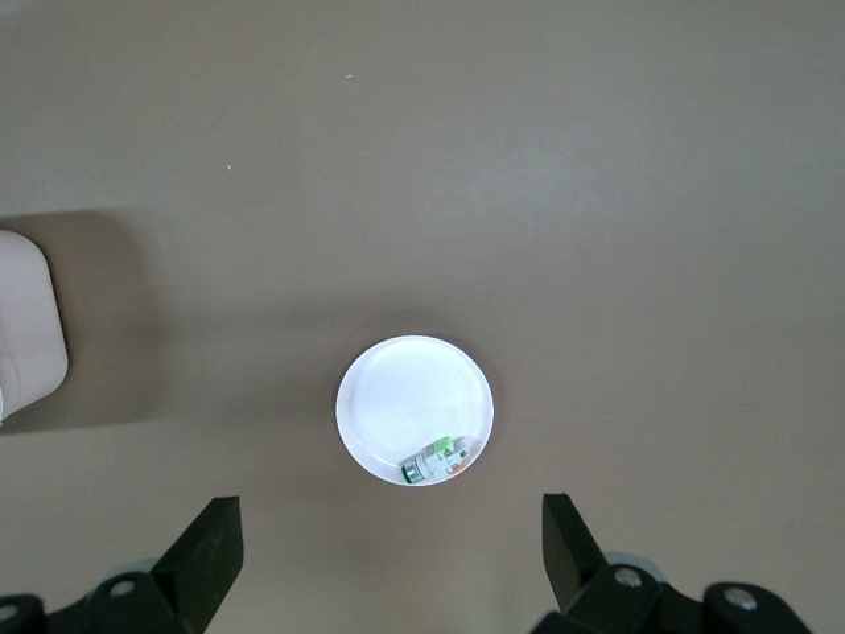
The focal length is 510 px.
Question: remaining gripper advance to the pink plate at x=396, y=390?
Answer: 43.6 cm

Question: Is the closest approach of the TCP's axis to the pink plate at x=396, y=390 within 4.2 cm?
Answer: no

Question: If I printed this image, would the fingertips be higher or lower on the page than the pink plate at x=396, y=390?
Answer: lower

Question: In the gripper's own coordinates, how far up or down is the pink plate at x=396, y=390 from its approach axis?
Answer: down: 7.5 cm

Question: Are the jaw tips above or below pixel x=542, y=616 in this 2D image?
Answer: above

